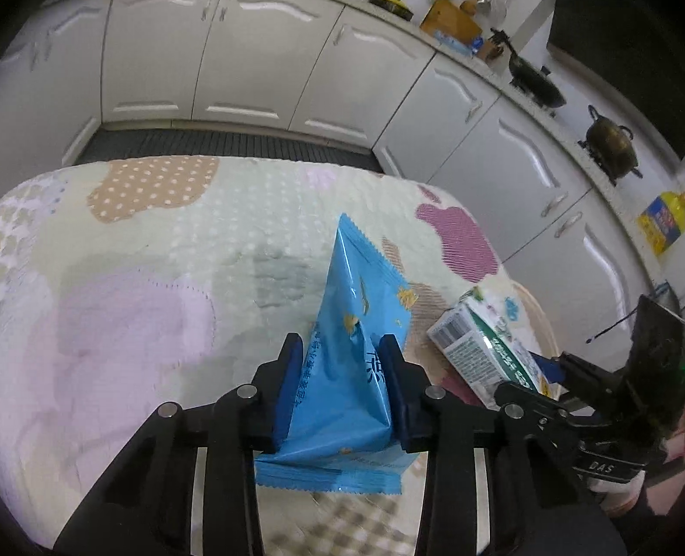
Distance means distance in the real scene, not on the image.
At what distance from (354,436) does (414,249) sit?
200 mm

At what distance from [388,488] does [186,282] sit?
15.7 centimetres

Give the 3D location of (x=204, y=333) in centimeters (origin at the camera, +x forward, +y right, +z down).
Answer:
(13.2, -7.6, 3.0)

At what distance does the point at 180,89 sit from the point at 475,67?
1.15 meters

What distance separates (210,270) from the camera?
0.498ft

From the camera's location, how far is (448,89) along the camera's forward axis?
82.8cm

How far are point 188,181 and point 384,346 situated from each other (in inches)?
7.29

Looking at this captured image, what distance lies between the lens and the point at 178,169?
17.7 cm

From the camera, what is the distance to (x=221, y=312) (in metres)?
0.14

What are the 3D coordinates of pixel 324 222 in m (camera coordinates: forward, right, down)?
(0.214, -0.014, -0.045)

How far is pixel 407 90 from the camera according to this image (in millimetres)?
1020

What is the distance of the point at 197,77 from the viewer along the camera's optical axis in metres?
0.73

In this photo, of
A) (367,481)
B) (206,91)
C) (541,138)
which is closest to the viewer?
(367,481)

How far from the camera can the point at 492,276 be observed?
29.1 centimetres

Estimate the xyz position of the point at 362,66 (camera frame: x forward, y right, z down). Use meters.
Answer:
(0.882, 0.088, -0.901)

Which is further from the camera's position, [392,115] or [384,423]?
[392,115]

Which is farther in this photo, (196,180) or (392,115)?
(392,115)

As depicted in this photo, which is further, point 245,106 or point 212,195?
point 245,106

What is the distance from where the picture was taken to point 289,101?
972 mm

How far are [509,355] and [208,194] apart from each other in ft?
0.79

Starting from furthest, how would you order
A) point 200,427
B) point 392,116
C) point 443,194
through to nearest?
point 392,116 → point 443,194 → point 200,427

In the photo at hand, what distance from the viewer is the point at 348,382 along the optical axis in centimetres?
9.4

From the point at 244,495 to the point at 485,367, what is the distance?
0.513 ft
